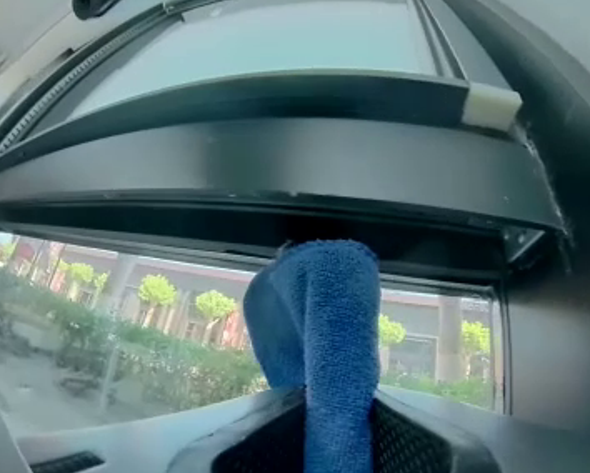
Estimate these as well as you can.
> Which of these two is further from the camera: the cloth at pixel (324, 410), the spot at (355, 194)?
the spot at (355, 194)
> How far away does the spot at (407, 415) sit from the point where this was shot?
61 mm
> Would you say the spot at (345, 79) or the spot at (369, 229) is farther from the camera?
the spot at (369, 229)
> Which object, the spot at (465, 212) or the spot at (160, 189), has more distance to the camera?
the spot at (160, 189)
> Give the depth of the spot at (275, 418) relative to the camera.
69 mm
